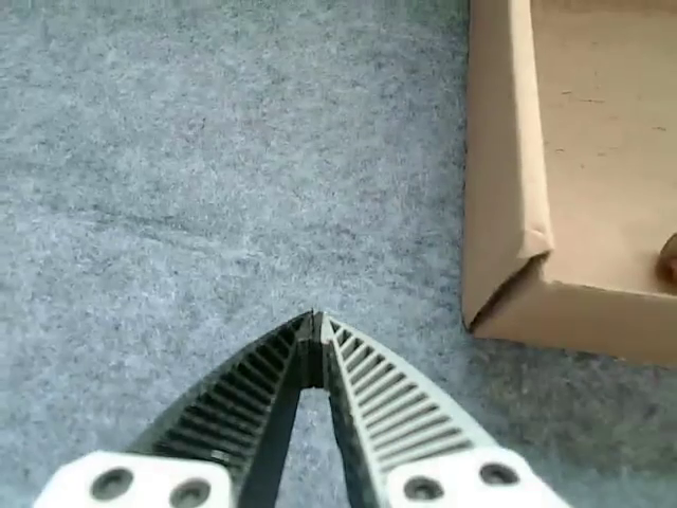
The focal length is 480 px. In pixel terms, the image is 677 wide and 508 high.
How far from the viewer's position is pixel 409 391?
9.7 centimetres

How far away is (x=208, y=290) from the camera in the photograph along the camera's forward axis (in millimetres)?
175

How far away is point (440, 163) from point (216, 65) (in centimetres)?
11.4

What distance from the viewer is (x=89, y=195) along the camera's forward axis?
19.4 centimetres

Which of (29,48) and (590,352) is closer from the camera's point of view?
(590,352)

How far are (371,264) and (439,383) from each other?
1.91 inches

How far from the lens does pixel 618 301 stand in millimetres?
115

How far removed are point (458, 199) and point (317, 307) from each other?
71 millimetres

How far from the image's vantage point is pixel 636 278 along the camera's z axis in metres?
0.17

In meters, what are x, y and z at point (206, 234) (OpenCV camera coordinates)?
(-0.051, -0.007, 0.184)

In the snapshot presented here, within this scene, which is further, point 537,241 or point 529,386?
point 529,386

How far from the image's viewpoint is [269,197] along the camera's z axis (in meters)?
0.19

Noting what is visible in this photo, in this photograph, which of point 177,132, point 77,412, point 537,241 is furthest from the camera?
point 177,132

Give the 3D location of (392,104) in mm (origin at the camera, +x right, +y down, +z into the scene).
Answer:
(24, -65, 211)

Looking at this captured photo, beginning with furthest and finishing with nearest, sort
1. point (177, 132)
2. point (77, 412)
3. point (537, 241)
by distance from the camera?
1. point (177, 132)
2. point (77, 412)
3. point (537, 241)

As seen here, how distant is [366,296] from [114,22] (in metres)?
0.19

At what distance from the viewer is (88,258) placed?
0.594 ft

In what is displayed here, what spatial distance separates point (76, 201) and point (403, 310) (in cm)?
13.6

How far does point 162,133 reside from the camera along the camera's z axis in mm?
206

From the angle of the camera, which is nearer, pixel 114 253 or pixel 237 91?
pixel 114 253

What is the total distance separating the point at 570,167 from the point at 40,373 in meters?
0.21

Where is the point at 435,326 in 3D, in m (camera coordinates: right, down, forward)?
(0.034, 0.026, 0.167)

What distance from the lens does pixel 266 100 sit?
0.21 m
